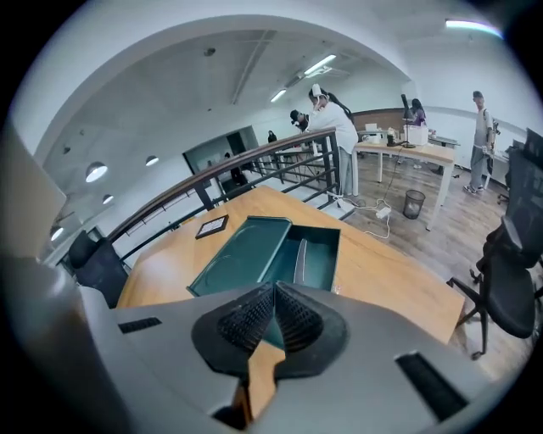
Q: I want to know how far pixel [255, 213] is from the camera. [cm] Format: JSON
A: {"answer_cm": 58.9}
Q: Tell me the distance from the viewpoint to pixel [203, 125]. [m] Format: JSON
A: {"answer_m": 4.528}
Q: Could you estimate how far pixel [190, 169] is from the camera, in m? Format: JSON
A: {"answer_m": 5.289}
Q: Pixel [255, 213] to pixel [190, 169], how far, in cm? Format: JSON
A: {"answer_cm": 653.8}
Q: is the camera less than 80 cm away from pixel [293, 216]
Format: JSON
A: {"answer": true}
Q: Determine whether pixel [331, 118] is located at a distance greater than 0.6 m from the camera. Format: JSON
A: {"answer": true}
